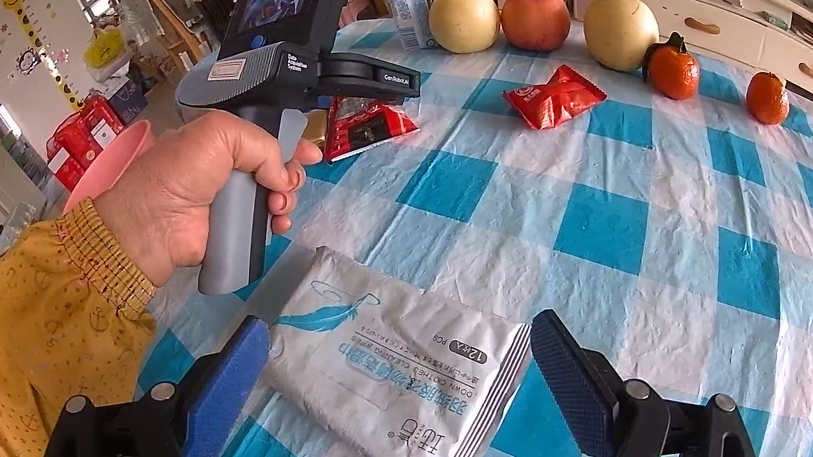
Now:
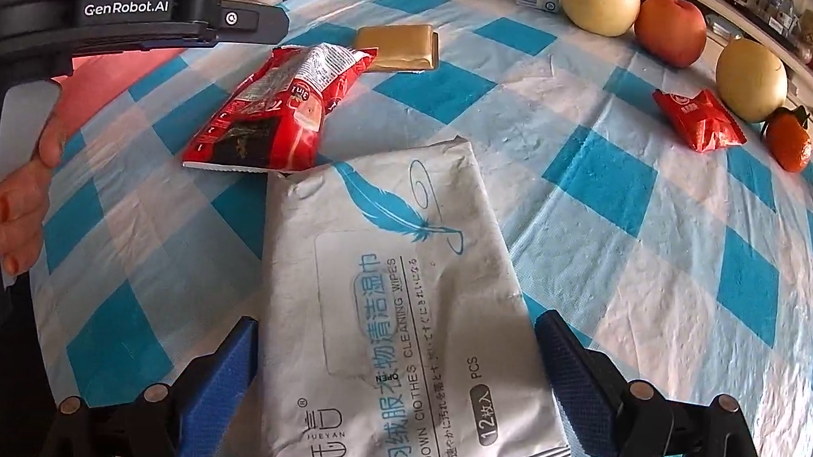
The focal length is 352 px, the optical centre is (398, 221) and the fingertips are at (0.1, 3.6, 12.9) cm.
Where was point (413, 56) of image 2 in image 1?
[314, 139]
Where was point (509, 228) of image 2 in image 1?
[369, 243]
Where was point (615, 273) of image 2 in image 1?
[444, 253]
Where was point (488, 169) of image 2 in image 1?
[359, 207]
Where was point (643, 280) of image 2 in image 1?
[470, 251]
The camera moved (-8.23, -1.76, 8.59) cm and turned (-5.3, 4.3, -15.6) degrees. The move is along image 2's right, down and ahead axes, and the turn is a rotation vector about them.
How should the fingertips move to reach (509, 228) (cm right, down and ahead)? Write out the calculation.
Same point in image 1: (369, 243)
Lens distortion: small
With the camera's turn undone = (369, 243) rotated by (5.3, -4.3, 15.6) degrees = (342, 199)
Parallax in x = 342 - 509 = -167 px
Pixels from centre = 342 - 398 = -56 px
Depth = (focal length × move right - pixels from centre × move ahead) / parallax = (352 × (-8.23) - (-56) × 8.59) / (-167) = (-2896.96 - (-481.04)) / (-167) = -2415.92 / (-167) = 14.5 cm
Right of the camera = (x - centre x) × depth / focal length = (509 - 398) × 14.5 / 352 = 4.6 cm
Down from the camera = (y - centre y) × depth / focal length = (228 - 221) × 14.5 / 352 = 0.3 cm
Offset = (right, down, depth) - fingertips = (4.6, 0.3, 14.5) - (0.1, 3.6, 12.9) = (4.5, -3.3, 1.6) cm
Between the fingers? no
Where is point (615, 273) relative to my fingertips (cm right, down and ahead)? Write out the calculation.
Same point in image 1: (444, 253)
Lens distortion: too large to triangulate
Estimated depth ≈ 12.6 cm
Right of the camera ≈ 9.1 cm
Down from the camera ≈ 2.2 cm
Offset = (right, down, depth) - fingertips = (9.1, 2.2, 12.6) - (0.1, 3.6, 12.9) = (9.0, -1.4, -0.3) cm
Between the fingers? no
